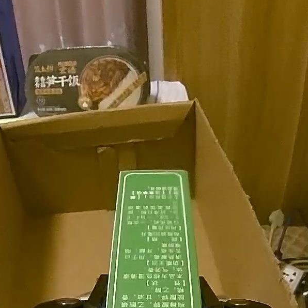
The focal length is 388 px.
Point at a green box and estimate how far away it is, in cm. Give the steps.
Pixel: (152, 279)
Edge pixels: (109, 282), (200, 280)
Size in pixels = sqrt((200 - 109)^2 + (282 - 280)^2) = 91 px
True size: about 2.6 cm
Depth = focal length * true size / size in pixels = 388 * 2.6 / 91 = 11.1 cm
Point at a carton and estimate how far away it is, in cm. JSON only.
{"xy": [96, 129], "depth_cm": 39.3}
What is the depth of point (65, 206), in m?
0.452
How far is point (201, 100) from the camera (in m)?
0.782
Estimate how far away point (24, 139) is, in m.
0.390
